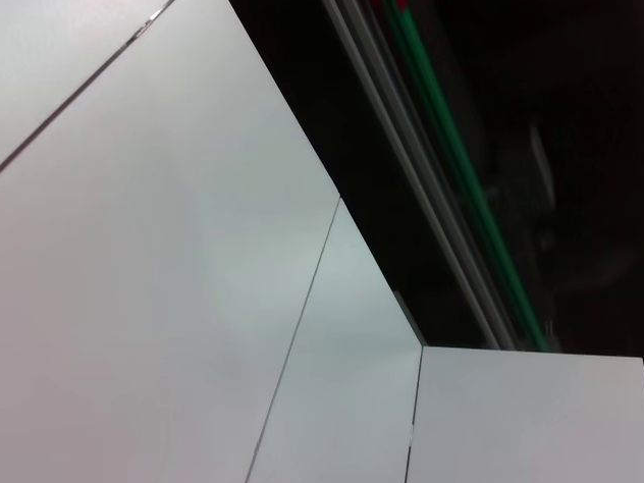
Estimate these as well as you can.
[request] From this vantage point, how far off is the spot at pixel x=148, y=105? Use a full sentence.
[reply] From the viewpoint of this photo, the spot at pixel x=148, y=105 is 587 mm away.
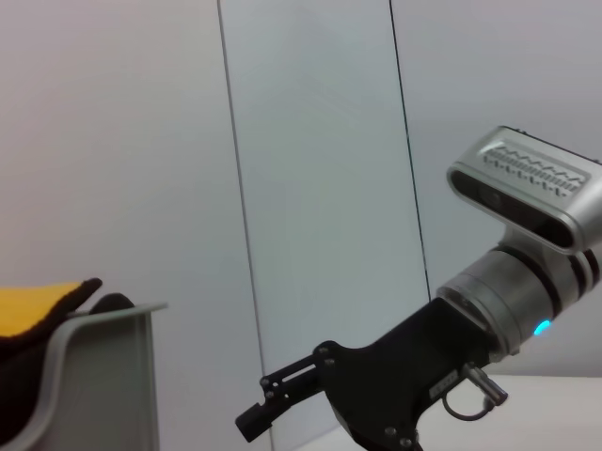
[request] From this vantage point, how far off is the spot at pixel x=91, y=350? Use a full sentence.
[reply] From the viewpoint of this photo, the spot at pixel x=91, y=350 is 218 mm away.
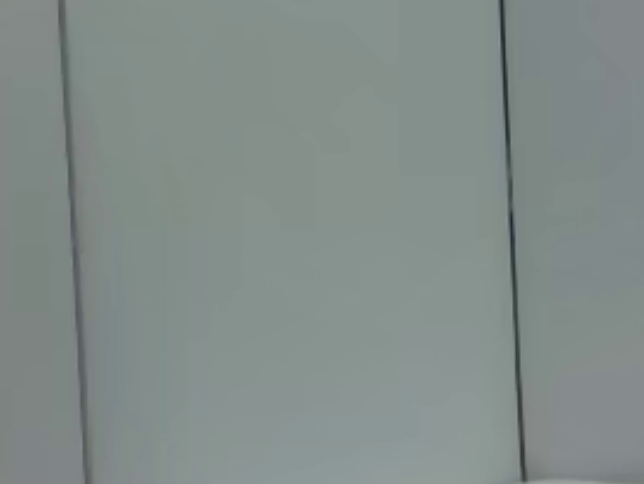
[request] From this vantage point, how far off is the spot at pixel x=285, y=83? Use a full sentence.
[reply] From the viewpoint of this photo, the spot at pixel x=285, y=83 is 734 mm away.
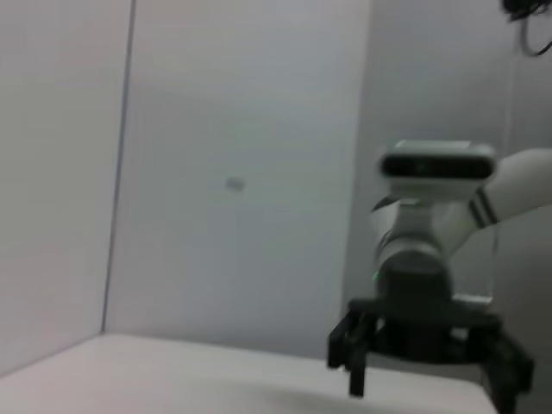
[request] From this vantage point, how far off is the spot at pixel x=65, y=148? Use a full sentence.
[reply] From the viewpoint of this photo, the spot at pixel x=65, y=148 is 704 mm away.
